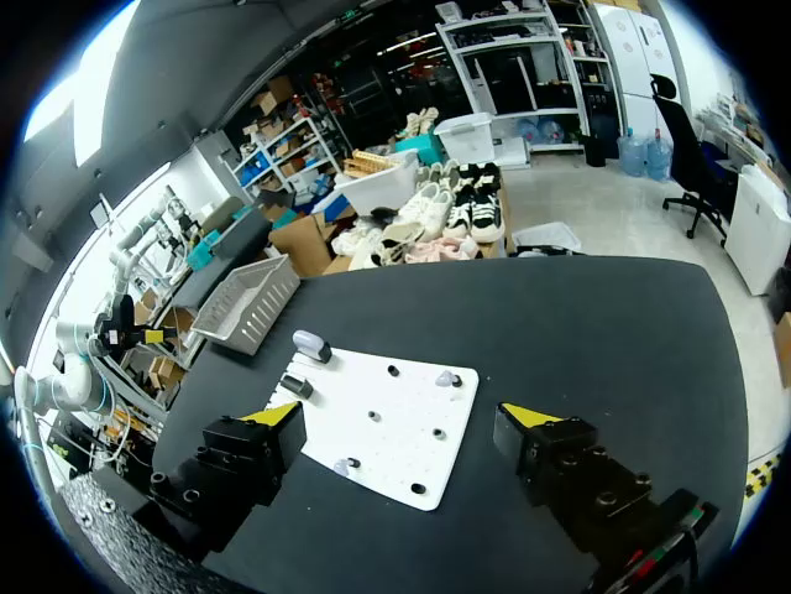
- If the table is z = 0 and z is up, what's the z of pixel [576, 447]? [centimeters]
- Its height is 18.0 cm.
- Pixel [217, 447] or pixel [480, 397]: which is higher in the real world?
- Pixel [217, 447] is higher.
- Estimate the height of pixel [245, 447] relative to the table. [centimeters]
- It's 21.8 cm up.
